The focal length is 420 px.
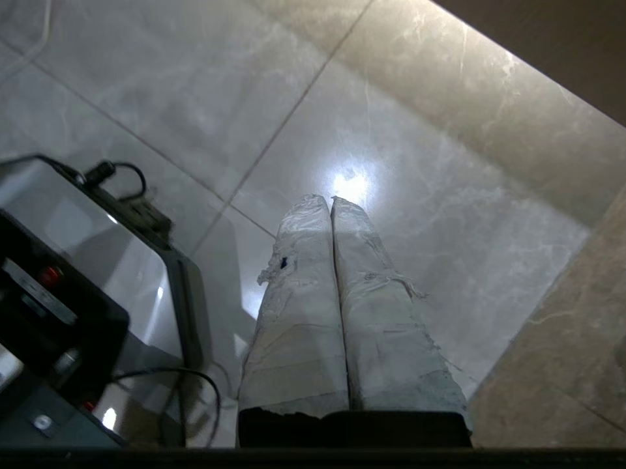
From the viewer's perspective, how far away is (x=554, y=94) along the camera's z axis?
2.543 feet

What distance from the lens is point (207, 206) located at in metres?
0.78

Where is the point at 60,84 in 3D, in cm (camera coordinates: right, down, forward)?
(-49.3, -29.4, 79.2)

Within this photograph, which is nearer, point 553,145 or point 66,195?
point 66,195

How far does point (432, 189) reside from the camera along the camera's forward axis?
773 millimetres

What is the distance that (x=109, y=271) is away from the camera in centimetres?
54.1

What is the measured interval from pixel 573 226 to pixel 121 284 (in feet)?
2.48

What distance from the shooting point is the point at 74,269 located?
54.1 cm

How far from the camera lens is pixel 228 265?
0.78 m

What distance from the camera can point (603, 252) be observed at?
2.291 feet

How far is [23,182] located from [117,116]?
0.946 feet

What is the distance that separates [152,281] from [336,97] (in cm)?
47.0

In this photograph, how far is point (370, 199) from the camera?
30.54 inches

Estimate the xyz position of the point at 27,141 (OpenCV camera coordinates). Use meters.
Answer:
(-0.559, -0.182, 0.788)

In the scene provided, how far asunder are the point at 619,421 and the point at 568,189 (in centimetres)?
42.9

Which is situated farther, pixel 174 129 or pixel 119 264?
pixel 174 129

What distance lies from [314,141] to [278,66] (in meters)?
0.16

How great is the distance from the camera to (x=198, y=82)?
2.587 feet

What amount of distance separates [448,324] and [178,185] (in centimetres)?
56.1

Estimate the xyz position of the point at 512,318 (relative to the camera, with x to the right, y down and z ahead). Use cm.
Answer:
(35.6, 15.1, 76.5)

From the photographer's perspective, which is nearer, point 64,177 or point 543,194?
point 64,177
